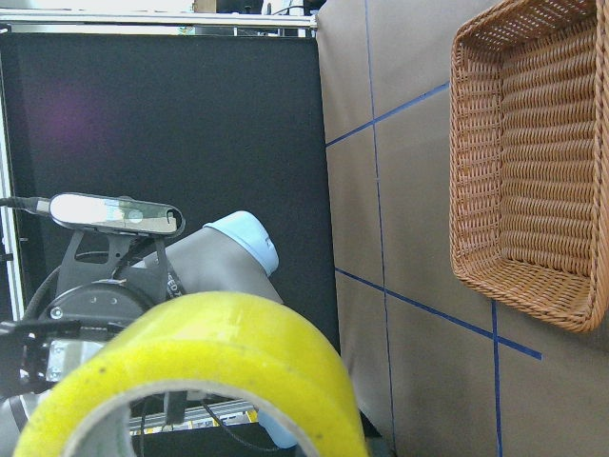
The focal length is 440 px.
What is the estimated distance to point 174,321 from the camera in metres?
0.128

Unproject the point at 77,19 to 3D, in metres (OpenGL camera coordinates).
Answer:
(-0.642, 0.584, -1.233)

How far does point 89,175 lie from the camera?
128.5 centimetres

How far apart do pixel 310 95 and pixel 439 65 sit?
2.331 feet

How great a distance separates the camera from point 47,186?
126.5 cm

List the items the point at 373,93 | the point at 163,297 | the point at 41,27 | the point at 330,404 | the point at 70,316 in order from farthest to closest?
the point at 41,27
the point at 373,93
the point at 163,297
the point at 70,316
the point at 330,404

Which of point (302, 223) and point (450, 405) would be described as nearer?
point (450, 405)

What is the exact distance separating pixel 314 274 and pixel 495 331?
0.817 m

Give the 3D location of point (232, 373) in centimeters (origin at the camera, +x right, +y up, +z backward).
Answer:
(-1.9, -3.8, -11.3)

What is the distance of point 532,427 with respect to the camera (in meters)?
0.599

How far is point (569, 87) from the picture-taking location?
48.3 centimetres

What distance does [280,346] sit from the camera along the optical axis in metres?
0.123

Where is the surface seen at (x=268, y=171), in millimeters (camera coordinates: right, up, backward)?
(-117, 175, -1391)

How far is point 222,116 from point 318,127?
0.304 meters

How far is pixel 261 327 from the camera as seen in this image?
130 mm

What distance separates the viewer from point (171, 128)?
132.3 cm

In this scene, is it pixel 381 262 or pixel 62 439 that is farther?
pixel 381 262

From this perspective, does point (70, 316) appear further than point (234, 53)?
No

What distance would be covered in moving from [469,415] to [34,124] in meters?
1.316

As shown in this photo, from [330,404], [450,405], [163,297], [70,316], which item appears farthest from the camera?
[450,405]

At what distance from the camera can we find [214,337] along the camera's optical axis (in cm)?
11.8

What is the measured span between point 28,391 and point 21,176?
1165 mm

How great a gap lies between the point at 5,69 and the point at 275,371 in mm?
1473
